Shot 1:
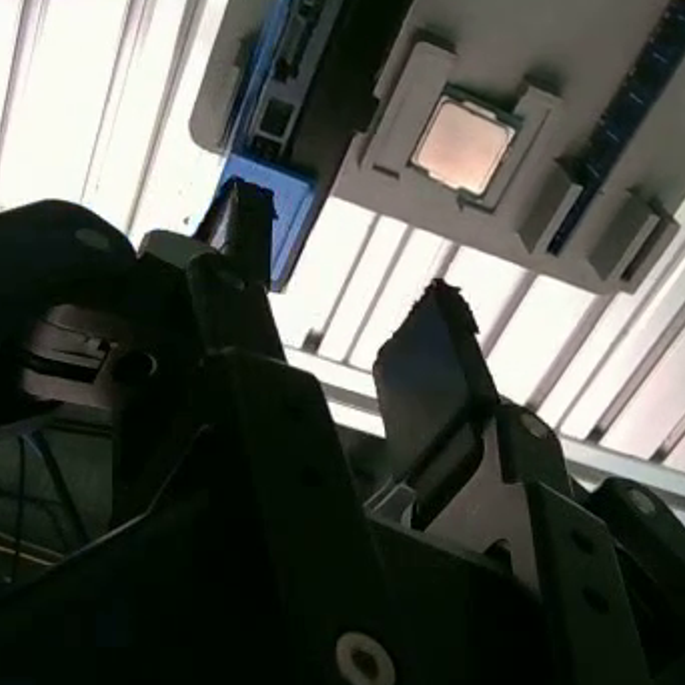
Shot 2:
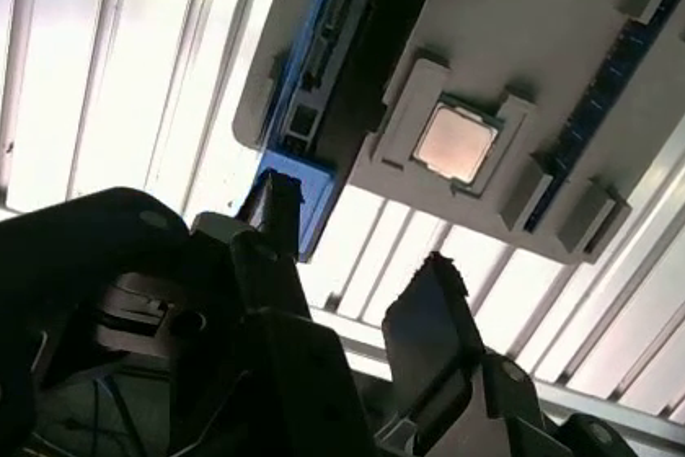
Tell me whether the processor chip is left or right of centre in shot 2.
Right
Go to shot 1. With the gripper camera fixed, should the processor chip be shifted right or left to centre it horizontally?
Left
